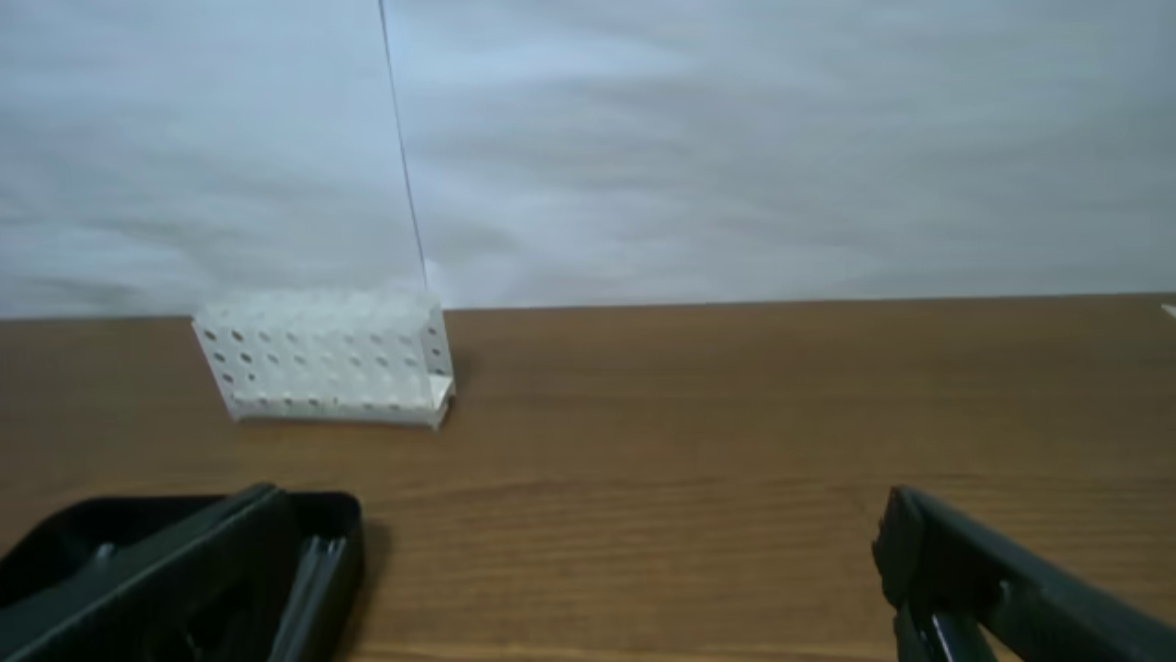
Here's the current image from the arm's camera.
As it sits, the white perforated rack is 0.094 metres tall.
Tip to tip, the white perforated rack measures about 0.185 metres.
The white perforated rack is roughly 0.102 metres across.
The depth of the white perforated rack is 0.448 metres.
